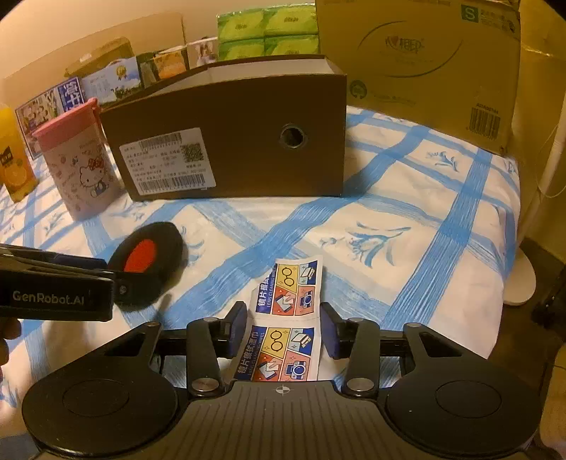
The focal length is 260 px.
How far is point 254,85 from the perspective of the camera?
7.25 inches

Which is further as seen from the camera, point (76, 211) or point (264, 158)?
point (76, 211)

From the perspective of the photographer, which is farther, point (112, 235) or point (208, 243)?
point (112, 235)

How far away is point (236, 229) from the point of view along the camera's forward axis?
0.748 feet

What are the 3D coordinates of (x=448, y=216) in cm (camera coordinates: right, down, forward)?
(15.9, -2.7, 21.7)

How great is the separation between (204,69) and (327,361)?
21.52 inches

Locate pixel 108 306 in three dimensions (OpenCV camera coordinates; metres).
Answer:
(-0.083, 0.029, 0.105)

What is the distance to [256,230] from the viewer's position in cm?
22.5

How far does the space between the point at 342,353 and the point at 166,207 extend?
0.756 feet

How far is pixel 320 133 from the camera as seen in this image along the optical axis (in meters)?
0.211

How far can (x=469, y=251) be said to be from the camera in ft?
0.599

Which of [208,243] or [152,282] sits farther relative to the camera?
[208,243]

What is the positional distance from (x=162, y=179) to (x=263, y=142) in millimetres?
118

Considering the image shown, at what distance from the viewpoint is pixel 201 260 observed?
20.5cm

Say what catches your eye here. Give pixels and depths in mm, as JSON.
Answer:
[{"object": "wipe packets", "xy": [283, 329], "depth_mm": 139}]

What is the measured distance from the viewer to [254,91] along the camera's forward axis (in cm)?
18.8

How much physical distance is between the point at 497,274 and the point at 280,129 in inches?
8.80

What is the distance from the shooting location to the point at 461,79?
29.6 centimetres
